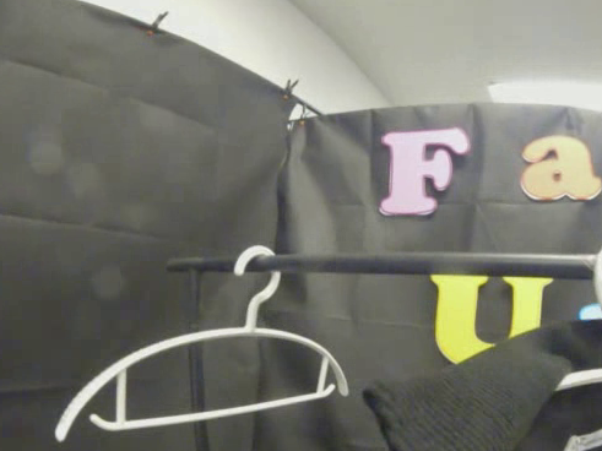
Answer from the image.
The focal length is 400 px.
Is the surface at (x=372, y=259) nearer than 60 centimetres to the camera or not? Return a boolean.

true

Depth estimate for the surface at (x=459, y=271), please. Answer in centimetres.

Roughly 25.9 centimetres from the viewpoint.

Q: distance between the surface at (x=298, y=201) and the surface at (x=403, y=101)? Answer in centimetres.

Around 251.4 centimetres, point to point.

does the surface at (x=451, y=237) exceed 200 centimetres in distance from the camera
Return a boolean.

false

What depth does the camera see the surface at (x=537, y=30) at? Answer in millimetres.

It's about 1932 millimetres away.

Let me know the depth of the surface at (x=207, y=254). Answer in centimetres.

It's 109.6 centimetres away.

